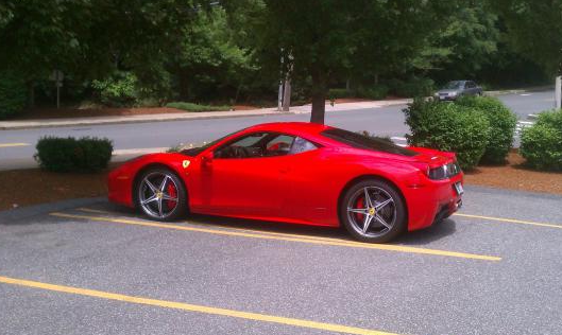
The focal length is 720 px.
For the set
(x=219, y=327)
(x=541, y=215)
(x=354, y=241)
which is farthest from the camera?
(x=541, y=215)

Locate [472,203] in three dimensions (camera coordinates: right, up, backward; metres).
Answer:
(2.73, -0.51, -10.26)

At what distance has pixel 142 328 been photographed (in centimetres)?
512

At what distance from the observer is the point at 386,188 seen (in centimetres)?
766

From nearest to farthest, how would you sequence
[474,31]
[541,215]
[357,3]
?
[541,215] → [357,3] → [474,31]

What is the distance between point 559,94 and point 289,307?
16.5 metres

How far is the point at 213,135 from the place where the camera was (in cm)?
2313

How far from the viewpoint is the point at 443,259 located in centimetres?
709

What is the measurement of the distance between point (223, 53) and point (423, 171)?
95.3 ft

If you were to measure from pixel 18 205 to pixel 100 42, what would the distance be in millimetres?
2667

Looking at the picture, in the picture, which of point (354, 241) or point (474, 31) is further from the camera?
point (474, 31)

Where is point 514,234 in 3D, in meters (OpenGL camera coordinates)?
(2.68, -0.77, -8.24)

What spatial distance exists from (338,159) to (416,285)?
84.5 inches

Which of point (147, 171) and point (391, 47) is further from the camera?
point (391, 47)

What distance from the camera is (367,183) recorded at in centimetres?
774

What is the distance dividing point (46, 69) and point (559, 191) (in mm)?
7854

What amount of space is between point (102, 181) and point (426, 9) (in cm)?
619

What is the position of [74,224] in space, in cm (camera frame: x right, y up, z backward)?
(-244, -67, -861)

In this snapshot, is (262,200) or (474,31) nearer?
(262,200)

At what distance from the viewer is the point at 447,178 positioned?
7.97 metres

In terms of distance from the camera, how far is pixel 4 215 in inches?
351

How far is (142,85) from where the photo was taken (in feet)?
37.5

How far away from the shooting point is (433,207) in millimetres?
7635
